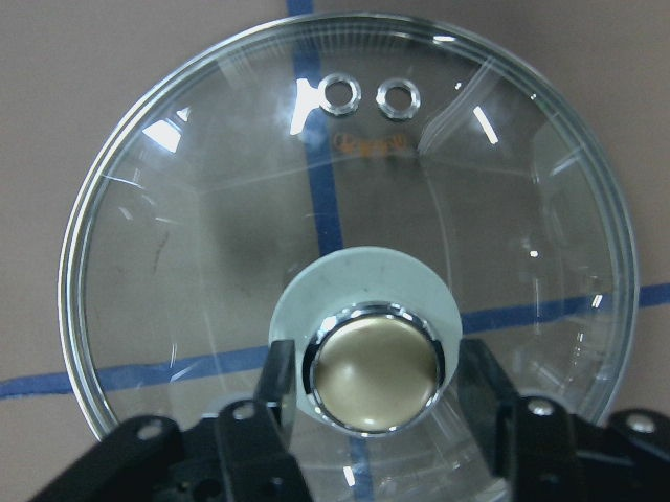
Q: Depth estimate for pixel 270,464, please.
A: 3.3 inches.
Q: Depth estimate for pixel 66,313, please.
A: 8.0 inches.
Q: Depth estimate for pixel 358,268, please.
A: 6.6 inches.
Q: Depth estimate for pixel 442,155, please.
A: 8.0 inches.
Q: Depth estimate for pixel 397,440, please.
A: 8.8 inches.
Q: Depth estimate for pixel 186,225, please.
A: 7.9 inches.
